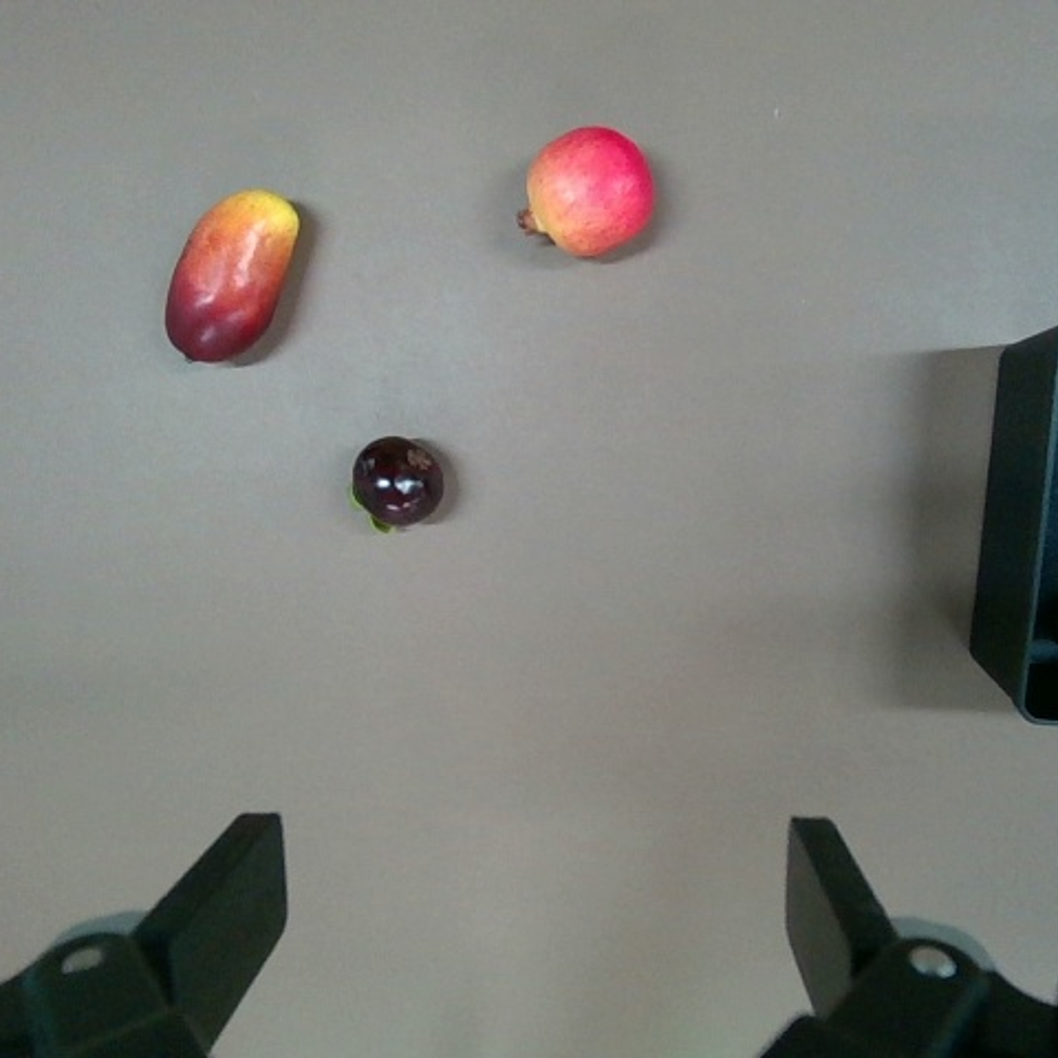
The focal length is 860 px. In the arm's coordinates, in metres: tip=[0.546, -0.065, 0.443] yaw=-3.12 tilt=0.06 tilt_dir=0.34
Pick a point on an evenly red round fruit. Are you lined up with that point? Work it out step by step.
Evenly red round fruit: pixel (589, 181)
Going straight down, the gripper lands at: (609, 559)
Error right in the picture ≈ -0.006 m
Error up in the picture ≈ 0.236 m
Picture right, in the arm's axes = (cos(yaw), sin(yaw)) = (cos(-3.12), sin(-3.12)) = (-1.000, -0.022)
Picture up, in the arm's axes = (-sin(yaw), cos(yaw)) = (0.022, -1.000)
Move = error right × picture right + error up × picture up = -0.006 × (-1.000, -0.022) + 0.236 × (0.022, -1.000) = (0.011, -0.236) m
Goal = tip + move = (0.546, -0.065) + (0.011, -0.236) = (0.557, -0.301) m
Distance to move = √(0.011² + (-0.236)²) = 0.236 m
Lined up (within 0.02 m)? 0.236 ≥ 0.02, so no
